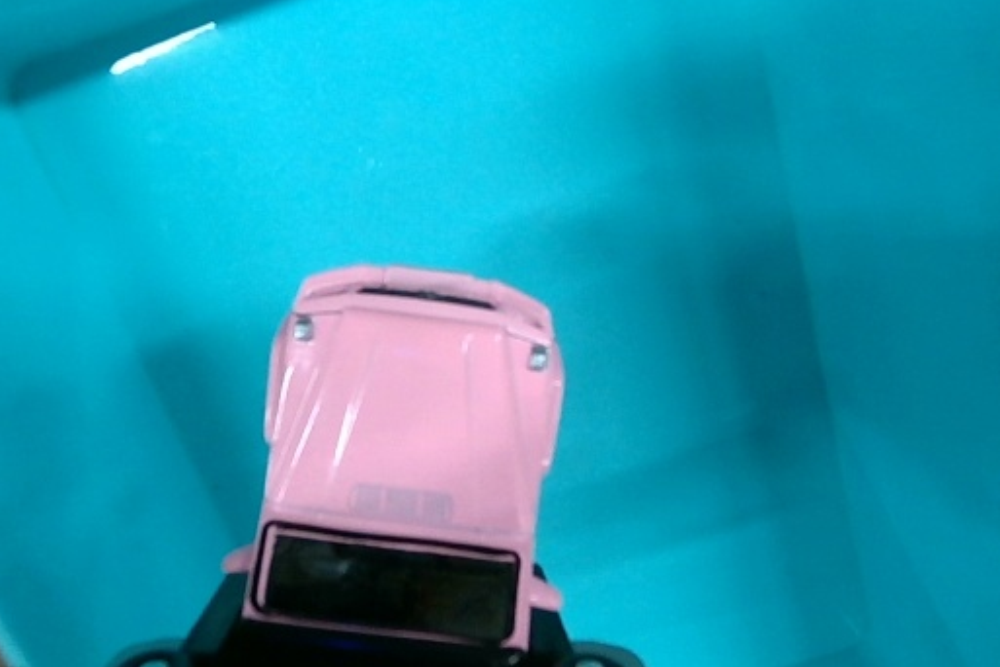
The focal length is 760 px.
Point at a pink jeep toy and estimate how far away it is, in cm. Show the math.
Location: (418, 379)
Endpoints: (387, 633), (426, 272)
Span in pixels = sqrt((426 - 387)**2 + (633 - 272)**2) = 363 px
Physical span ~ 6.7 cm
Distance = focal length * physical span / span in pixels = 760 * 6.7 / 363 = 14.0 cm
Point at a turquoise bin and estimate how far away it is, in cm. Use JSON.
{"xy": [720, 102], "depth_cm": 22.8}
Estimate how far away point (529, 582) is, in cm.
13.4
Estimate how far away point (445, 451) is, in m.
0.14
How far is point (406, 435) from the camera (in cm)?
13.6
